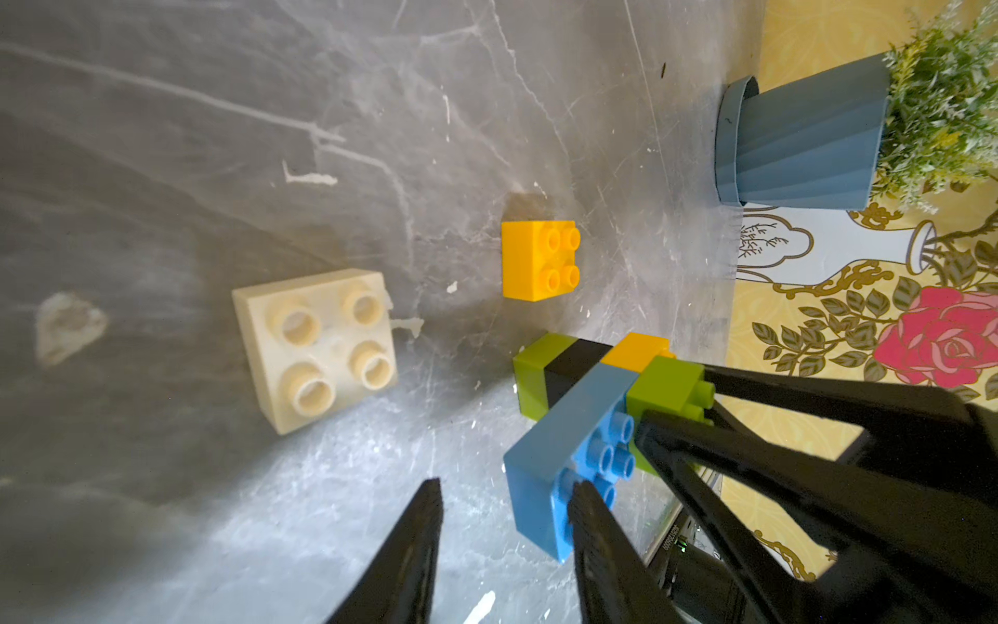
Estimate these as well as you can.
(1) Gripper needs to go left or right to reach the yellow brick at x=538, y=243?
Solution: right
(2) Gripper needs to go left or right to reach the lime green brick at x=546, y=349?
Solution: right
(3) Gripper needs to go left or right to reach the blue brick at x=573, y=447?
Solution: right
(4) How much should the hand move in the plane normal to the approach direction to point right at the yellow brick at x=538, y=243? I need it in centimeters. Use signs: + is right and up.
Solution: 1.5, 4.4
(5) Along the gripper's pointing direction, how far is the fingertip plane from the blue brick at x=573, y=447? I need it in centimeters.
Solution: 2.2
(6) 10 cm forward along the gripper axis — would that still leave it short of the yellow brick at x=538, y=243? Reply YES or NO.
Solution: NO
